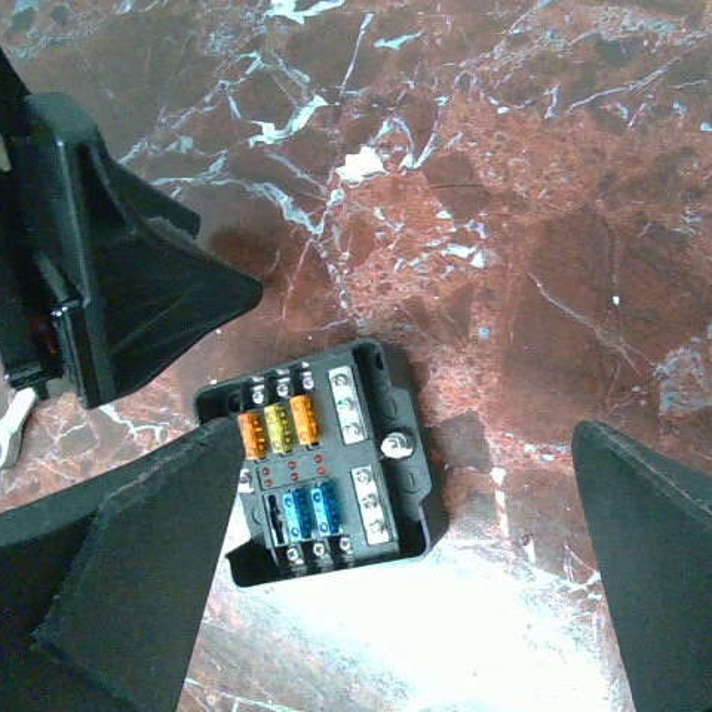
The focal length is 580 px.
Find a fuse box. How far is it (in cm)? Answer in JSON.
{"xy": [338, 482], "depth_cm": 23.0}
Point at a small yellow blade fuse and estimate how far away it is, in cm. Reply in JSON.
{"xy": [249, 422], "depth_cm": 23.7}
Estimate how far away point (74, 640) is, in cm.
7.6
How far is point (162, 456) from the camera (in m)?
0.113
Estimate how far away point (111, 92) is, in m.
0.302
